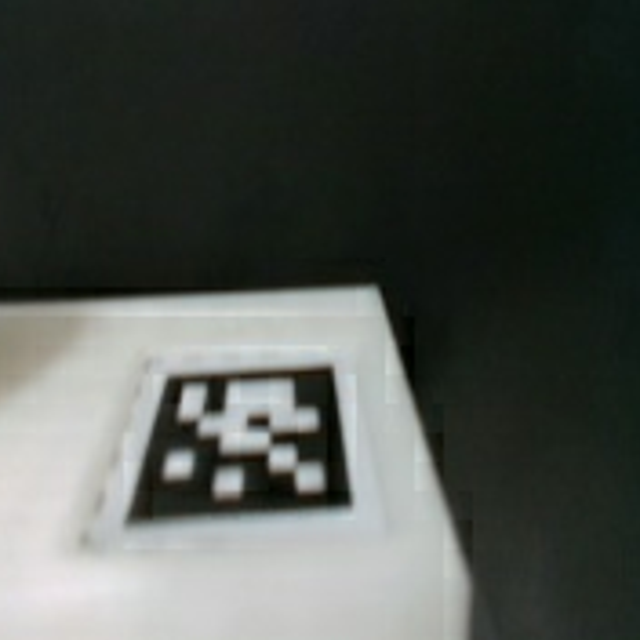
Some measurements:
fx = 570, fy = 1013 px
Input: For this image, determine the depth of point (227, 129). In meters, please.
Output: Approx. 0.089 meters
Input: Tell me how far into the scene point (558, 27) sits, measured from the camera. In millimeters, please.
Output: Approx. 91 millimeters
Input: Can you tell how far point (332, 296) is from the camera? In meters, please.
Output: Approx. 0.092 meters
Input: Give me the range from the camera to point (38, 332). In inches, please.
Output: Approx. 3.1 inches
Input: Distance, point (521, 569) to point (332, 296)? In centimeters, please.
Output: Approx. 4.6 centimeters
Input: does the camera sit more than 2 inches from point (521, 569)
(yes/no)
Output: Yes
